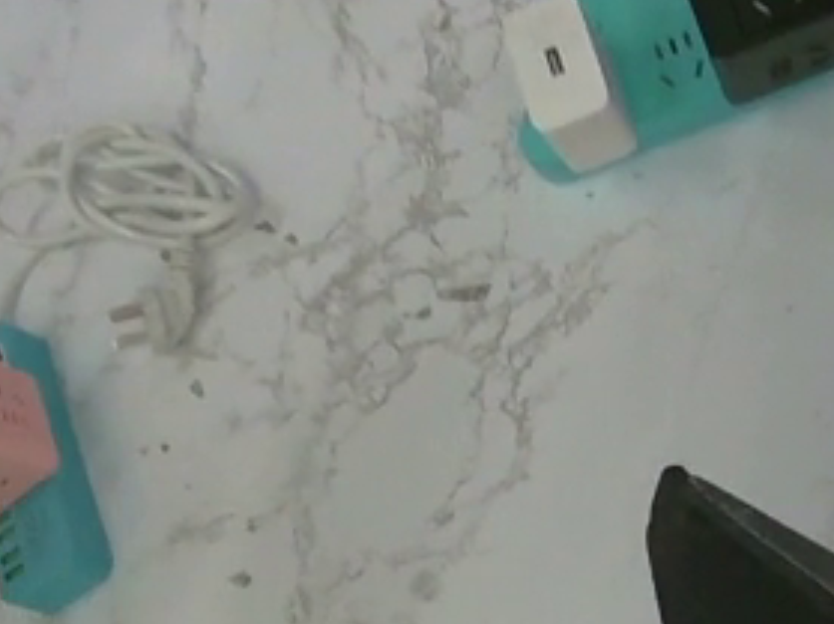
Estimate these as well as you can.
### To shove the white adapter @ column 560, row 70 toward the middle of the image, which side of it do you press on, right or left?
Right.

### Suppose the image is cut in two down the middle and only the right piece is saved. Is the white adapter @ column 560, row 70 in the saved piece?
Yes.

